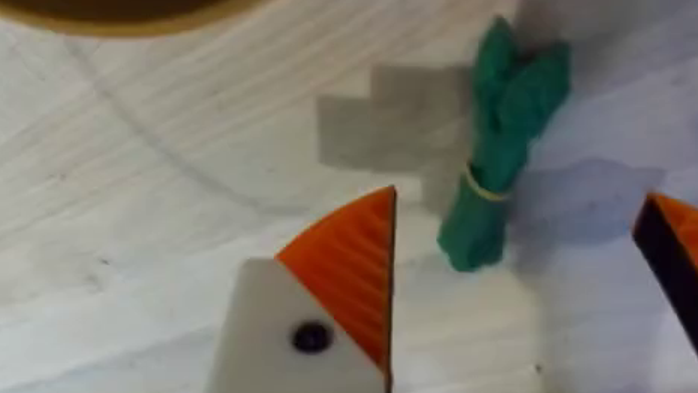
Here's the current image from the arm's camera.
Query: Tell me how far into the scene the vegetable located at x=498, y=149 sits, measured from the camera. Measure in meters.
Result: Looks like 0.193m.
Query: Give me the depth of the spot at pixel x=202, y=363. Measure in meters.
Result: Roughly 0.318m.
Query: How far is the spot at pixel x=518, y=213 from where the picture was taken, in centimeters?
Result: Estimated at 23.0cm.
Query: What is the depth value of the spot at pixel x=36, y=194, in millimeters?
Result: Maybe 284mm.
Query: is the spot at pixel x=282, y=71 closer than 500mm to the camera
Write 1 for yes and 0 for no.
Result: 1
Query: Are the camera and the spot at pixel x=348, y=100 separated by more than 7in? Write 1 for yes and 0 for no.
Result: 1
